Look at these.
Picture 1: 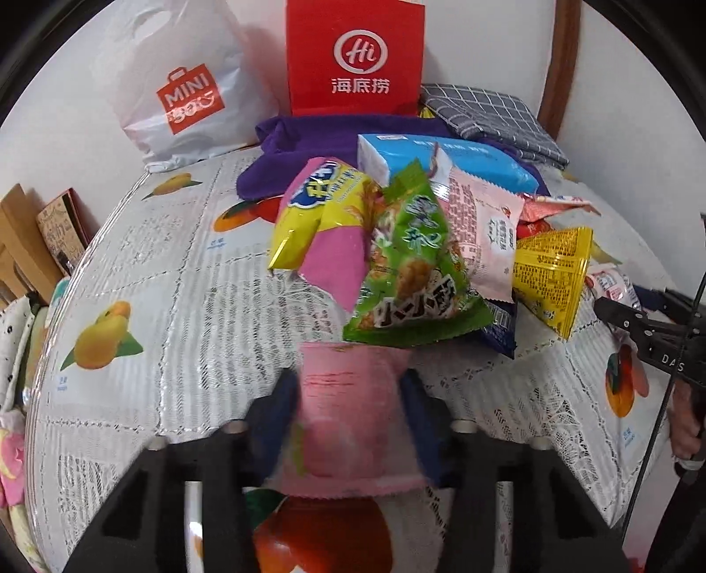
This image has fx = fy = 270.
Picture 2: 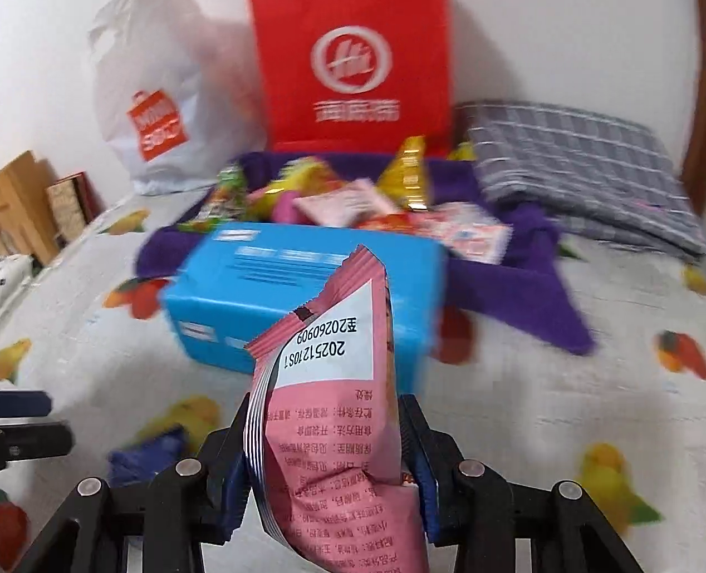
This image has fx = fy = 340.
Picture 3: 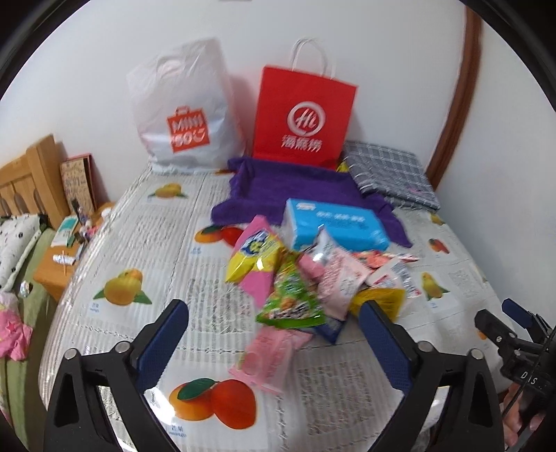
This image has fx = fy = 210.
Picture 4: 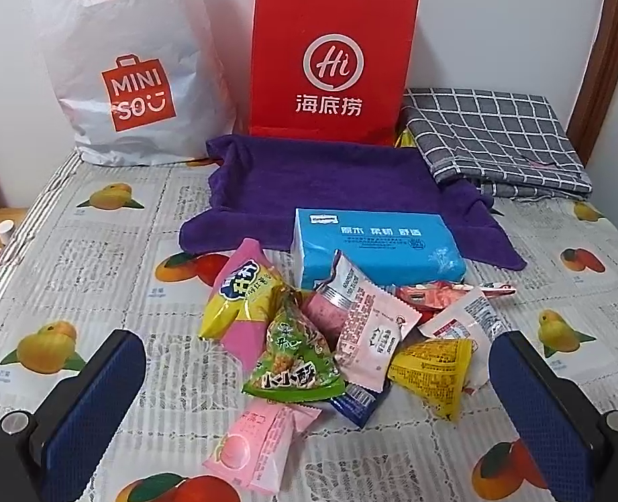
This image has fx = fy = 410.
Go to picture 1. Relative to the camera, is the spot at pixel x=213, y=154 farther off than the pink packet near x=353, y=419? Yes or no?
Yes.

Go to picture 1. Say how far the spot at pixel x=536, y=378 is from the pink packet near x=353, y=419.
11.1 cm.

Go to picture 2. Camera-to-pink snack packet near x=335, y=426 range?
7.4 cm.

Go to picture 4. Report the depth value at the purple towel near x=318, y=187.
55.1 cm.

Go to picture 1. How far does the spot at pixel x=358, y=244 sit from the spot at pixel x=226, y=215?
15.6 cm.

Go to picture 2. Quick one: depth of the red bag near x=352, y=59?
32.9 cm.

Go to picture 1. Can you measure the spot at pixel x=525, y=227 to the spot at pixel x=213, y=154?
43.8 cm.

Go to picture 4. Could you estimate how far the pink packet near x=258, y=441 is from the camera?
25.1 cm.

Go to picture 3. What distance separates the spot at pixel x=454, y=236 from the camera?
46.6 cm.

